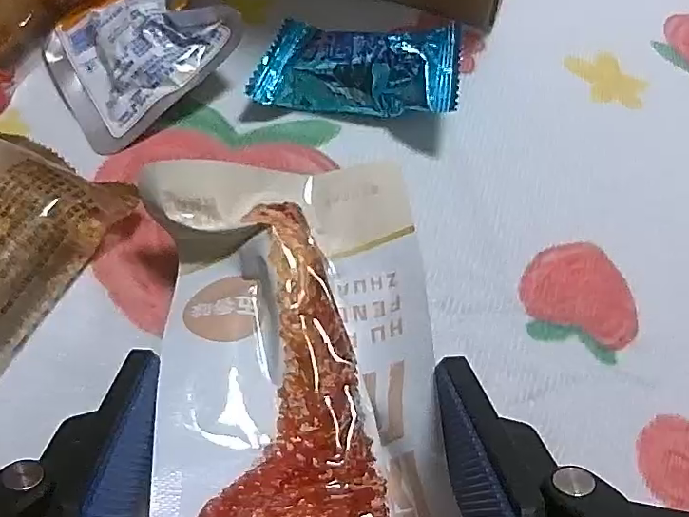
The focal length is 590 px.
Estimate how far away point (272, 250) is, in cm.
13.1
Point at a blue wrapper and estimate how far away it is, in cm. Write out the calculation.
Pixel: (393, 73)
Edges: (256, 67), (457, 70)
Span in pixels = sqrt((457 - 256)**2 + (70 - 67)**2) = 201 px
Physical span ~ 6.2 cm
Distance from the camera = focal length * physical span / span in pixels = 590 * 6.2 / 201 = 18.2 cm
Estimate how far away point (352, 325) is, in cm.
12.3
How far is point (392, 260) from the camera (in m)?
0.140
